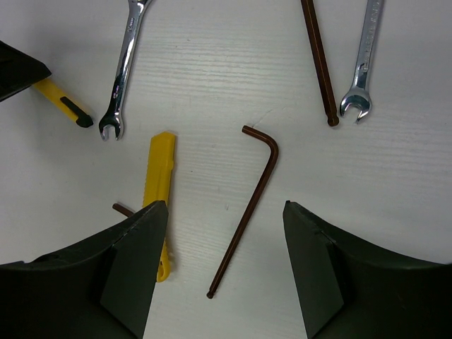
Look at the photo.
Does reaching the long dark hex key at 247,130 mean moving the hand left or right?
right
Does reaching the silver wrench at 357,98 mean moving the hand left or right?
right
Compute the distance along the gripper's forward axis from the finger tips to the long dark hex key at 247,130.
roughly 7.9 cm
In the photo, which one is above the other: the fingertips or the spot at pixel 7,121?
the spot at pixel 7,121
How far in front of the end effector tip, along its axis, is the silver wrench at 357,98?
roughly 8.0 cm
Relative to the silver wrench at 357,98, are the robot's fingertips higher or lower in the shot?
lower
